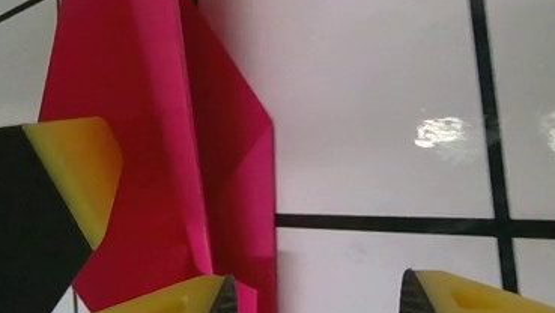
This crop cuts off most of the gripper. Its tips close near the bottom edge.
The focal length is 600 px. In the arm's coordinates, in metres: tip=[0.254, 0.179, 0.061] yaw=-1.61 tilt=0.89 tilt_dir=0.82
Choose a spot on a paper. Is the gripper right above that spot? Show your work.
Paper: pixel (149, 124)
Where the gripper would land: (479, 249)
Gap right in the image ≈ -0.099 m
Gap up in the image ≈ 0.029 m
Image right, in the arm's axes = (cos(yaw), sin(yaw)) = (cos(-1.61), sin(-1.61)) = (-0.039, -0.999)
Image up, in the arm's axes = (-sin(yaw), cos(yaw)) = (0.999, -0.039)
Move = gap right · image right + gap up · image up = -0.099 · (-0.039, -0.999) + 0.029 · (0.999, -0.039) = (0.033, 0.098) m
New position = tip + move = (0.254, 0.179) + (0.033, 0.098) = (0.287, 0.277) m
Distance to move = √(0.033² + 0.098²) = 0.103 m
Lined up (within 0.02 m)? 0.103 ≥ 0.02, so no
